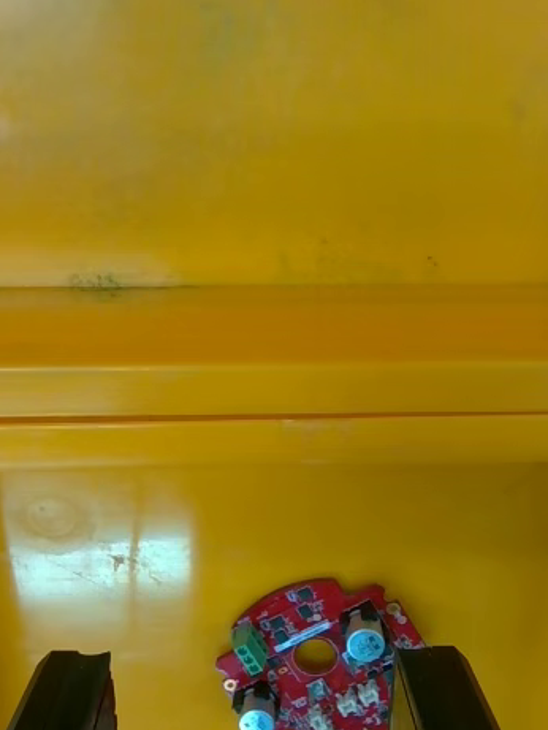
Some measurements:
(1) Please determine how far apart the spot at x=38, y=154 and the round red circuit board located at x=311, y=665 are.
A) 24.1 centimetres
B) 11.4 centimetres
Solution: A
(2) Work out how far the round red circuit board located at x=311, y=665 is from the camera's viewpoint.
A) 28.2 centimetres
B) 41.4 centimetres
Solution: A
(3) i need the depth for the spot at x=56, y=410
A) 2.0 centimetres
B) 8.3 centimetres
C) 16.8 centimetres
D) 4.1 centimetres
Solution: C
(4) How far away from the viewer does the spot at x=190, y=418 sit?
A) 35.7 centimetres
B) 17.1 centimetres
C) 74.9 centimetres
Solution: B
